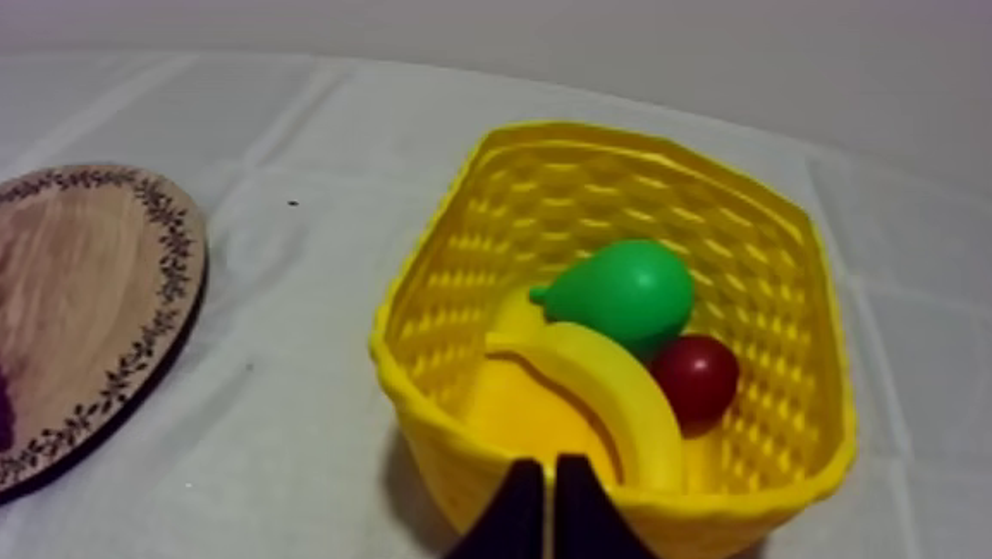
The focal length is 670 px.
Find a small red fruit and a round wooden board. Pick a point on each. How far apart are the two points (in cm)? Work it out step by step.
Small red fruit: pixel (695, 365), depth ≈ 32.4 cm
Round wooden board: pixel (93, 248), depth ≈ 34.9 cm
Offset across the image ≈ 37.8 cm
Depth offset = 34.9 − 32.4 = 2.5 cm
Total distance = √(offset across the image² + depth offset²) = √(37.8² + 2.5²) = 37.9 cm
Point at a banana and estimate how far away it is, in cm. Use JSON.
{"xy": [575, 355], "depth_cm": 32.8}
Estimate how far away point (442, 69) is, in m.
0.586
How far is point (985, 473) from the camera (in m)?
0.355
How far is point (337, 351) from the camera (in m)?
0.335
